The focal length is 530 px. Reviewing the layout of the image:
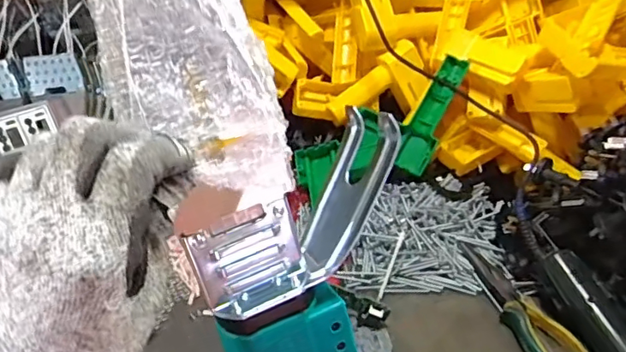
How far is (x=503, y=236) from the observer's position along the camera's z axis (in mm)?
635

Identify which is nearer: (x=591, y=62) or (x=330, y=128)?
(x=591, y=62)

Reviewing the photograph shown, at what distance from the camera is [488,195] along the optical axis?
663mm

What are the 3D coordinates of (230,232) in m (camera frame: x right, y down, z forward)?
(-0.044, 0.030, 0.274)

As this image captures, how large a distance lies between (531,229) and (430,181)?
0.423 feet

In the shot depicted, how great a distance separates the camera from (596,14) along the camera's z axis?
63.1 centimetres

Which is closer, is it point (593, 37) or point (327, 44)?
point (593, 37)

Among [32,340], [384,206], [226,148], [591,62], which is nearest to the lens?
[32,340]

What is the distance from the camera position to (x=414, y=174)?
66.1cm

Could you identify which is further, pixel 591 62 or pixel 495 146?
pixel 495 146

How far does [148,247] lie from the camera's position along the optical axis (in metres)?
0.227

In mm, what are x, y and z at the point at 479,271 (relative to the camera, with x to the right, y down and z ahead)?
(187, 109, 608)

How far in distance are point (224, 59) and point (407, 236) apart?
438 millimetres

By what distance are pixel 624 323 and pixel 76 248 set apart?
1.742 ft

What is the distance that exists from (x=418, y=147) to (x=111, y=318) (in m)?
0.530

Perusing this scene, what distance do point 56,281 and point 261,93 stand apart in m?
0.128

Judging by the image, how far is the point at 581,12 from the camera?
647 mm

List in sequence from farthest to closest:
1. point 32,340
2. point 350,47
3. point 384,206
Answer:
point 350,47
point 384,206
point 32,340

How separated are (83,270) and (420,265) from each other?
0.487 metres

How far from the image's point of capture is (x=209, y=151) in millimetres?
255

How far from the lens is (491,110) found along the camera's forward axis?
660 mm

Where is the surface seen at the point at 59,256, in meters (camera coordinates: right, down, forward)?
(-0.092, 0.029, 0.184)

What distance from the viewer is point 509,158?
0.703m
